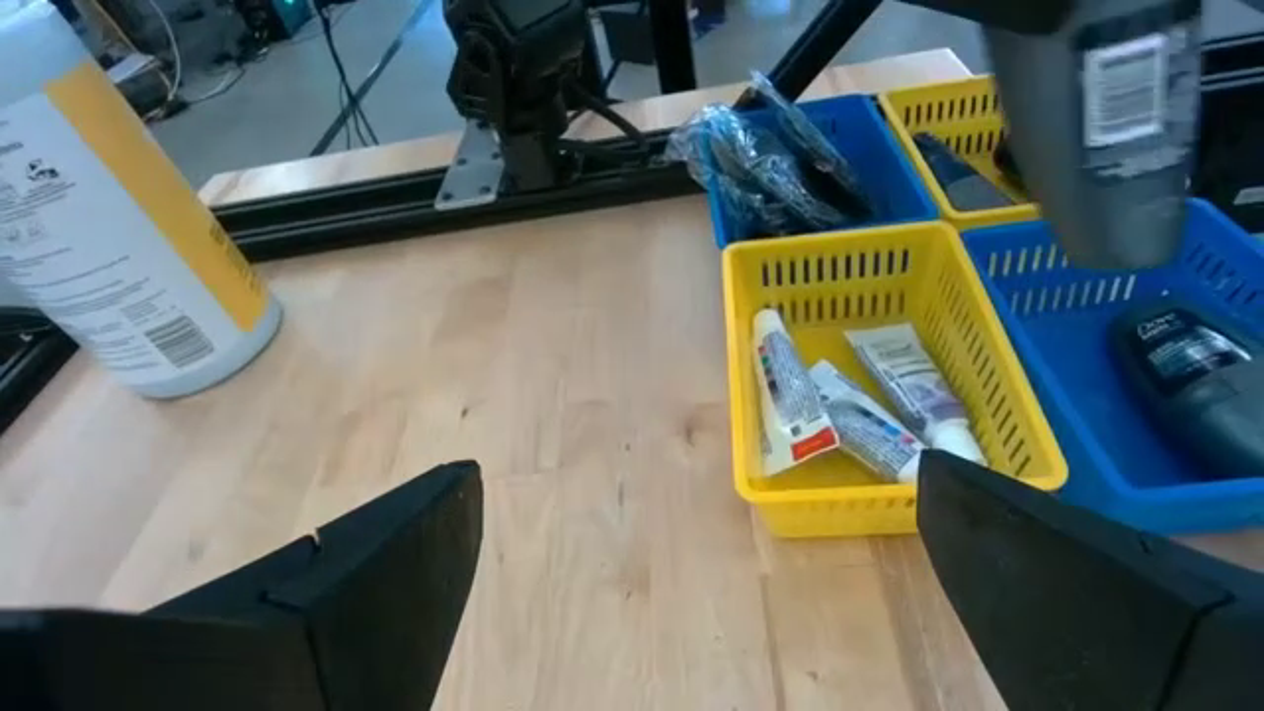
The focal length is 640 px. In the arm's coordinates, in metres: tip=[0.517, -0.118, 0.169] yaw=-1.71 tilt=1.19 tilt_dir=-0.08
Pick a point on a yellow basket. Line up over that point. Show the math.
Yellow basket: pixel (850, 512)
Spot straight below the gripper: below the picture
Gap right in the picture ≈ 0.051 m
Gap up in the picture ≈ 0.072 m
Picture right, in the arm's axes = (cos(yaw), sin(yaw)) = (cos(-1.71), sin(-1.71)) = (-0.139, -0.990)
Picture up, in the arm's axes = (-sin(yaw), cos(yaw)) = (0.990, -0.139)
Move = gap right × picture right + gap up × picture up = 0.051 × (-0.139, -0.990) + 0.072 × (0.990, -0.139) = (0.064, -0.060) m
New position = tip + move = (0.517, -0.118) + (0.064, -0.060) = (0.581, -0.178) m
Length of the move = √(0.064² + (-0.060)²) = 0.088 m
Already lined up (within 0.02 m)? 0.088 ≥ 0.02, so no
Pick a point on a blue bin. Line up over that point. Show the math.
Blue bin: pixel (820, 168)
Spot straight below the gripper: below the picture
Gap right in the picture ≈ 0.084 m
Gap up in the picture ≈ 0.286 m
Picture right, in the arm's axes = (cos(yaw), sin(yaw)) = (cos(-1.71), sin(-1.71)) = (-0.139, -0.990)
Picture up, in the arm's axes = (-sin(yaw), cos(yaw)) = (0.990, -0.139)
Move = gap right × picture right + gap up × picture up = 0.084 × (-0.139, -0.990) + 0.286 × (0.990, -0.139) = (0.271, -0.123) m
New position = tip + move = (0.517, -0.118) + (0.271, -0.123) = (0.788, -0.241) m
Length of the move = √(0.271² + (-0.123)²) = 0.298 m
Already lined up (within 0.02 m)? 0.298 ≥ 0.02, so no
